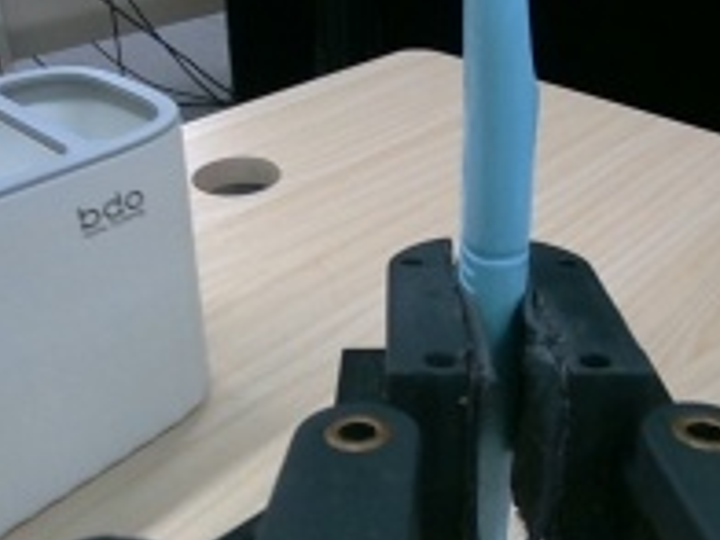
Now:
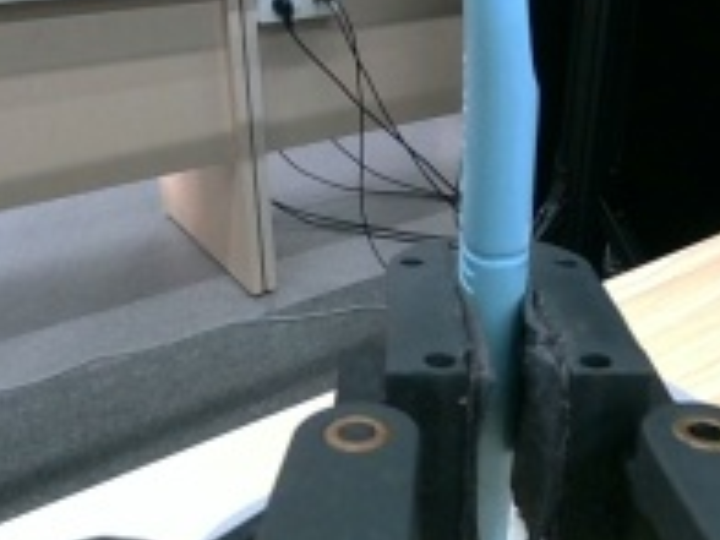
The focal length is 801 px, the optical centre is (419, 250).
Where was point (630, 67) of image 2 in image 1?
out of view
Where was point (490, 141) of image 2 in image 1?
moved
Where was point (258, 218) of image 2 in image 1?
hidden
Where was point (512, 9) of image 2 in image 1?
moved
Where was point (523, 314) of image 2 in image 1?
on the gripper
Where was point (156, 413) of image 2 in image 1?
out of view
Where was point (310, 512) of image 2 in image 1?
on the gripper
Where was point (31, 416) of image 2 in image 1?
out of view
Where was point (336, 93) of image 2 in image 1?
out of view
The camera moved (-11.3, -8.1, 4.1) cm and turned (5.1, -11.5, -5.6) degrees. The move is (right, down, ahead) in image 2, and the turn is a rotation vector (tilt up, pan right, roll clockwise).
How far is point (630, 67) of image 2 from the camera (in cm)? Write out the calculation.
Same point in image 1: out of view, so can't triangulate
Depth ≈ 137.2 cm
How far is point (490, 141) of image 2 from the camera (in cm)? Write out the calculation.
Same point in image 1: it moved, so can't triangulate
Depth ≈ 8.8 cm
